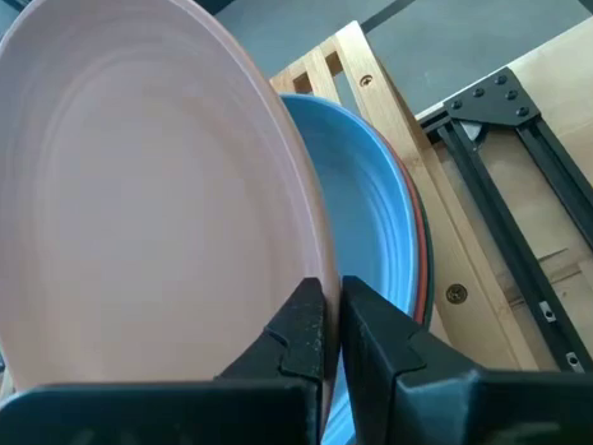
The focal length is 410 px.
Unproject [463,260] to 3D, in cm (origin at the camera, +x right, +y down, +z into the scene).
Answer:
(7.7, 1.8, 19.2)

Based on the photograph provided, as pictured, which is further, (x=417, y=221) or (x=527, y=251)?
(x=527, y=251)

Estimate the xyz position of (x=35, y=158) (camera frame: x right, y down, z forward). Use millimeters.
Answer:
(-112, -27, 174)

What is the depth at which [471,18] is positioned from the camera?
4.964 feet

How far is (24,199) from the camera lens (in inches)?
6.99

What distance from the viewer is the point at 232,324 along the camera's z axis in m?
0.138

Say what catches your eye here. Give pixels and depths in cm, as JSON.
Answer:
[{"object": "blue plate", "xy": [367, 213], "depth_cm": 17.8}]

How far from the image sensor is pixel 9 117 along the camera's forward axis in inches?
6.63

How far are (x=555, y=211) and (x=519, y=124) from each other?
0.255 feet

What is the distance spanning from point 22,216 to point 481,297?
206mm

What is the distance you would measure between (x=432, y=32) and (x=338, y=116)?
163.0 cm

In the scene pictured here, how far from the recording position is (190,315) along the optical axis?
0.479ft

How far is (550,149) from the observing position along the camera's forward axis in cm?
33.2

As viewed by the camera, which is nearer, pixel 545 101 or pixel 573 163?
pixel 573 163

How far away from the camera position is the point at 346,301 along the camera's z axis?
9.0 centimetres

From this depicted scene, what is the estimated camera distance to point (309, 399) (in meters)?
0.034

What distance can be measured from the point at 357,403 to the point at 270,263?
53 millimetres

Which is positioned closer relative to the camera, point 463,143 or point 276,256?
point 276,256
